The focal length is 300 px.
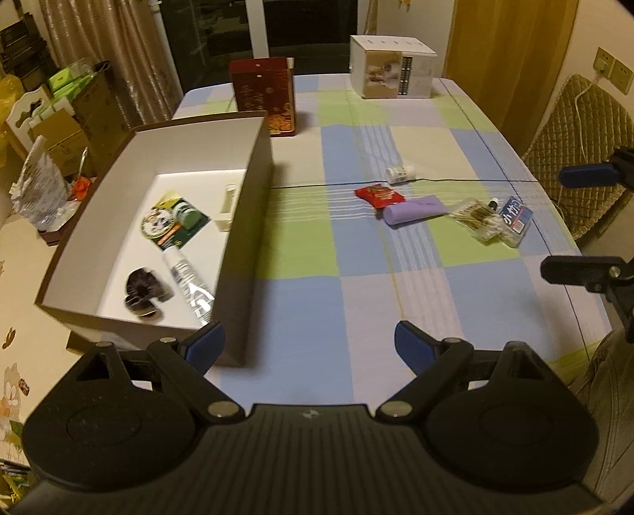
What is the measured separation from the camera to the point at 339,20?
58.12 inches

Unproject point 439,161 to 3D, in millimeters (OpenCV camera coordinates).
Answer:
(242, -174, 507)

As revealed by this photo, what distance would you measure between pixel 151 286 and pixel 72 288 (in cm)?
12.0

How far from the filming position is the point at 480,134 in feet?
1.847

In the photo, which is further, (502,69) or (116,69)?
(116,69)

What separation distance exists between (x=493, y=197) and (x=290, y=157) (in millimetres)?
380

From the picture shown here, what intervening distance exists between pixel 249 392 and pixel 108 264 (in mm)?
291

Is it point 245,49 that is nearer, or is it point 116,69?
point 116,69

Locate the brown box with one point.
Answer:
(241, 222)

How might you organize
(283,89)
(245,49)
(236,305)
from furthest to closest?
1. (245,49)
2. (283,89)
3. (236,305)

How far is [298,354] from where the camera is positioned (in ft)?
1.061

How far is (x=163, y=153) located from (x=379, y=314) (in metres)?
0.449

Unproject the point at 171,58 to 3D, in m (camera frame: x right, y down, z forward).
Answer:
(-0.894, -1.238, 1.429)

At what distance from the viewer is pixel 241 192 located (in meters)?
0.308

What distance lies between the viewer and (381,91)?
624 millimetres

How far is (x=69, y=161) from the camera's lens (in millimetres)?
871

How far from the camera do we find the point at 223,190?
1.542 ft

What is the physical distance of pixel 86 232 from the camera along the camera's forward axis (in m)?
0.328
